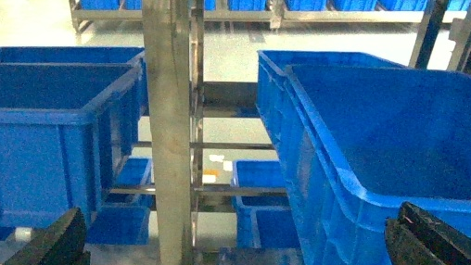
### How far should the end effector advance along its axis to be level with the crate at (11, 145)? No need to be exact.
About 317 mm along the axis.

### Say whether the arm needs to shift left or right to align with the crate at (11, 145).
Left!

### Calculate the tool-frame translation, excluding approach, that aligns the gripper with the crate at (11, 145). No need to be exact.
You'd move 253 mm to the left and 188 mm down.

